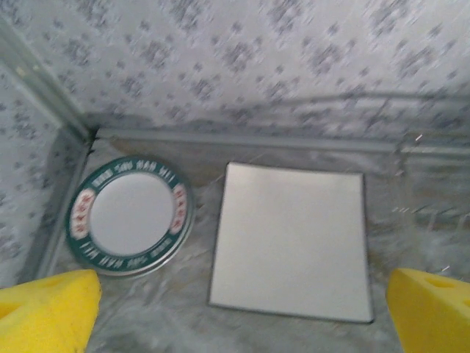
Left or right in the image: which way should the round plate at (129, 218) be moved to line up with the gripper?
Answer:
Right.
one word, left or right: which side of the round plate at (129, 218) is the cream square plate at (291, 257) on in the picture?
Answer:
Right.
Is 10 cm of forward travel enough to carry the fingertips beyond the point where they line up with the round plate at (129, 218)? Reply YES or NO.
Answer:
NO.
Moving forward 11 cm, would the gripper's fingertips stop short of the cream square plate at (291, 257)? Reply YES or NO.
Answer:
YES.
